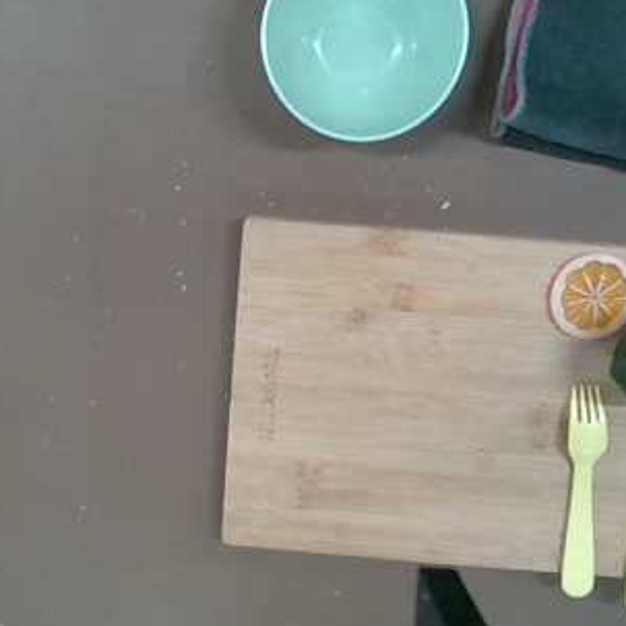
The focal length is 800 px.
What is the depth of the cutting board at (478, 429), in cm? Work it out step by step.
True span: about 23.7 cm
Edges: (468, 564), (493, 237)
Span in the image = sqrt((493 - 468)^2 + (564 - 237)^2) = 328 px
Distance from the camera = focal length * true span / span in the image = 800 * 23.7 / 328 = 57.8 cm
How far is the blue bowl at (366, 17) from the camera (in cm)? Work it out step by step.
True span: about 12.0 cm
Edges: (261, 34), (467, 34)
Span in the image = 467 - 261 = 206 px
Distance from the camera = focal length * true span / span in the image = 800 * 12.0 / 206 = 46.6 cm
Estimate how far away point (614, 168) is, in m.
0.519
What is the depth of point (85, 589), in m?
0.609
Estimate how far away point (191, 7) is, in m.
0.513
